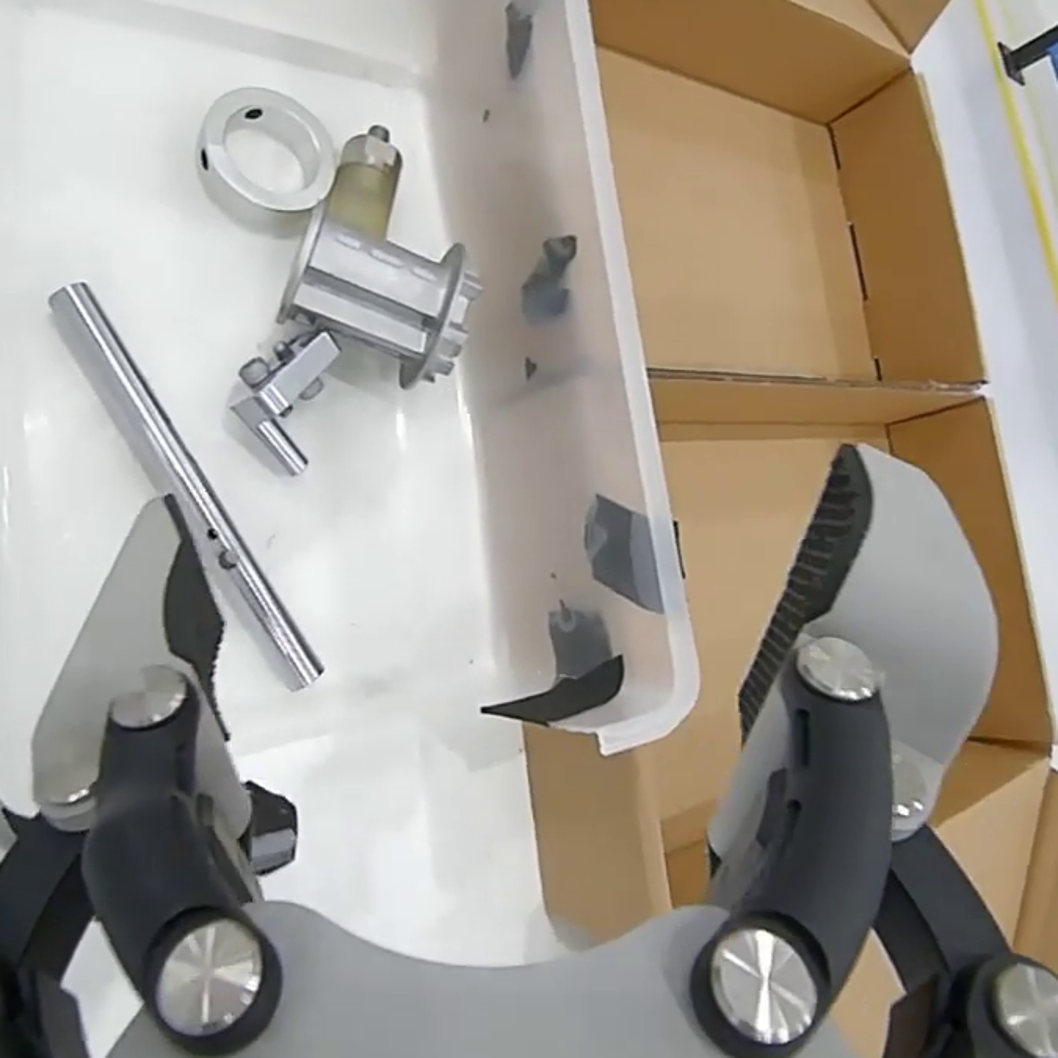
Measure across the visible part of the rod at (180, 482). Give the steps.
Real size ≈ 14.8 cm
Opposite edges: (61, 289), (306, 686)
Apparent size = √((306 - 61)² + (686 - 289)²) = 467 px
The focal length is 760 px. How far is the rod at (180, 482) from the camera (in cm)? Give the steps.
Distance from the camera = focal length · real size / apparent size = 760 · 14.8 / 467 = 24.1 cm
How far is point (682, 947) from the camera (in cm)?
6.4
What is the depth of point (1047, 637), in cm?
198.1
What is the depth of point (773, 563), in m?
0.415
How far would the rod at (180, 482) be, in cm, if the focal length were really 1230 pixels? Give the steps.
Distance from the camera = focal length · real size / apparent size = 1230 · 14.8 / 467 = 39.0 cm
